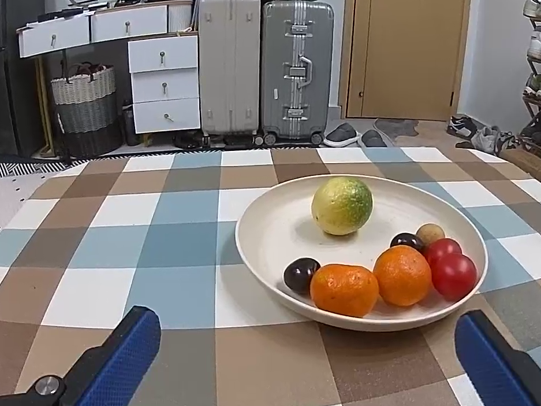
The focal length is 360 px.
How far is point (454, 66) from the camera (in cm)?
229.6
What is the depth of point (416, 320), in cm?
18.9
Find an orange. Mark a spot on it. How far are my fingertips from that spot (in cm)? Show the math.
Where the fingertips would meet: pixel (306, 299), depth ≈ 13.1 cm
Orange: pixel (340, 289), depth ≈ 19.9 cm
Ahead = object depth - fingertip depth = 19.9 - 13.1 = 6.8 cm
Right of the fingertips ≈ 2.0 cm
Down from the fingertips ≈ 1.2 cm
Total distance = sqrt(ahead^2 + right^2 + down^2) = sqrt(6.8^2 + 2.0^2 + 1.2^2) = 7.2 cm
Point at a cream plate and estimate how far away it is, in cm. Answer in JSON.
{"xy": [276, 232], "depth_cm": 30.1}
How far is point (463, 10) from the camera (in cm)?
208.3
